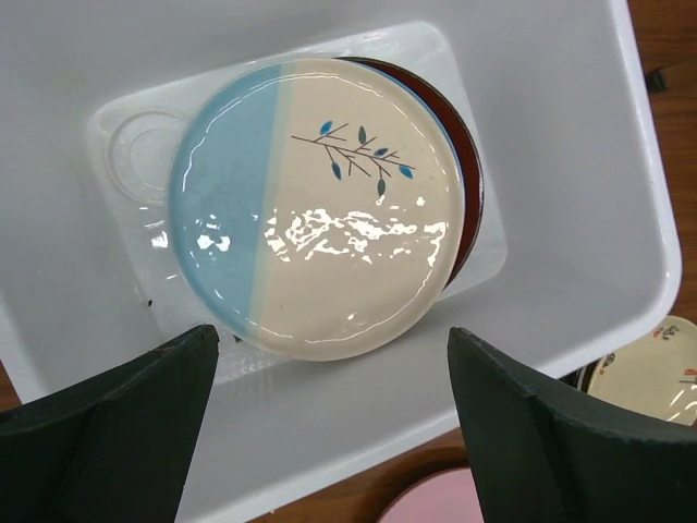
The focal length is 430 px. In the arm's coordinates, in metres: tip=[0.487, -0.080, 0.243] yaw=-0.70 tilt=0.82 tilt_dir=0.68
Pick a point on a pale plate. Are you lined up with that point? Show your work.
Pale plate: at (316, 196)
Spot straight below the gripper: (298, 292)
Error right in the picture ≈ 0.012 m
Error up in the picture ≈ 0.066 m
Picture right, in the arm's axes = (cos(yaw), sin(yaw)) = (cos(-0.70), sin(-0.70)) = (0.765, -0.644)
Picture up, in the arm's axes = (-sin(yaw), cos(yaw)) = (0.644, 0.765)
Move = error right × picture right + error up × picture up = 0.012 × (0.765, -0.644) + 0.066 × (0.644, 0.765) = (0.052, 0.043) m
New position = tip + move = (0.487, -0.080) + (0.052, 0.043) = (0.539, -0.037) m
Length of the move = √(0.052² + 0.043²) = 0.067 m
Lined up (within 0.02 m)? 0.067 ≥ 0.02, so no
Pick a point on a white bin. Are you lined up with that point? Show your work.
White bin: at (572, 277)
Spot straight below the gripper: (298, 292)
Error right in the picture ≈ 0.198 m
Error up in the picture ≈ 0.010 m
Picture right, in the arm's axes = (cos(yaw), sin(yaw)) = (cos(-0.70), sin(-0.70)) = (0.765, -0.644)
Picture up, in the arm's axes = (-sin(yaw), cos(yaw)) = (0.644, 0.765)
Move = error right × picture right + error up × picture up = 0.198 × (0.765, -0.644) + 0.010 × (0.644, 0.765) = (0.158, -0.120) m
New position = tip + move = (0.487, -0.080) + (0.158, -0.120) = (0.645, -0.200) m
Length of the move = √(0.158² + (-0.120)²) = 0.198 m
Lined up (within 0.02 m)? 0.198 ≥ 0.02, so no
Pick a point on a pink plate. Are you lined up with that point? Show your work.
Pink plate: at (443, 498)
Spot straight below the gripper: (298, 292)
Error right in the picture ≈ 0.146 m
Error up in the picture ≈ -0.213 m
Picture right, in the arm's axes = (cos(yaw), sin(yaw)) = (cos(-0.70), sin(-0.70)) = (0.765, -0.644)
Picture up, in the arm's axes = (-sin(yaw), cos(yaw)) = (0.644, 0.765)
Move = error right × picture right + error up × picture up = 0.146 × (0.765, -0.644) + (-0.213) × (0.644, 0.765) = (-0.025, -0.257) m
New position = tip + move = (0.487, -0.080) + (-0.025, -0.257) = (0.462, -0.337) m
Length of the move = √((-0.025)² + (-0.257)²) = 0.258 m
Lined up (within 0.02 m)? 0.258 ≥ 0.02, so no
